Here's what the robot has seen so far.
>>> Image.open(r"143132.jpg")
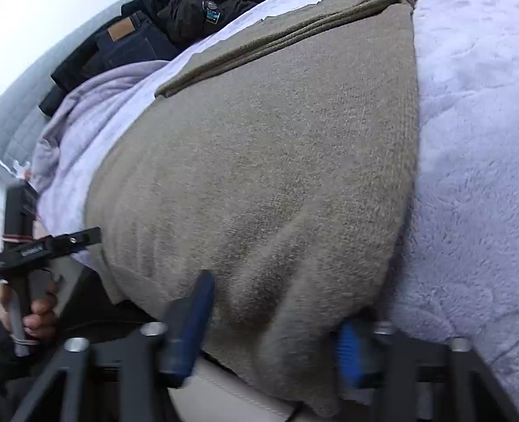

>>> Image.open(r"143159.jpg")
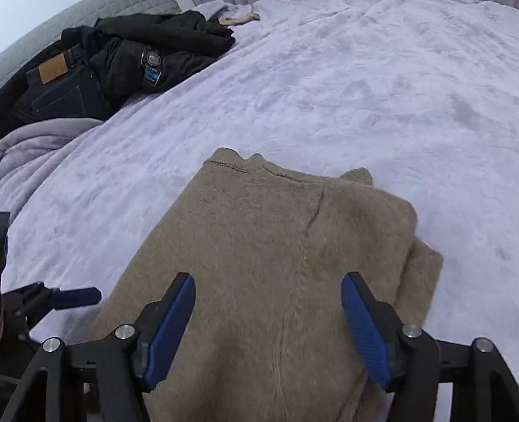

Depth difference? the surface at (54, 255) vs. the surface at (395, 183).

10.6 centimeters.

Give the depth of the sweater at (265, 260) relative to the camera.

18.7 centimeters.

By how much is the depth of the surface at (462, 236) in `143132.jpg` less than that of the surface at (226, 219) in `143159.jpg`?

15.3 centimeters.

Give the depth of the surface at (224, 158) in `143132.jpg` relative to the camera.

16.0 centimeters.

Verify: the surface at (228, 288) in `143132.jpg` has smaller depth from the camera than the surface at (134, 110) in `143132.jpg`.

Yes.

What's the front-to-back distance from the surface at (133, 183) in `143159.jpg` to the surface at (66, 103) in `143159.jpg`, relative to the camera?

20.0 centimeters.

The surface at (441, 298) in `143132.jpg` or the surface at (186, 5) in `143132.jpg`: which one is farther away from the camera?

The surface at (186, 5) in `143132.jpg`.

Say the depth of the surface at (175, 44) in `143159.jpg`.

54.7 centimeters.

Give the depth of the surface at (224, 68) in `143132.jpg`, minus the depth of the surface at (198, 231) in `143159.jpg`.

6.6 centimeters.

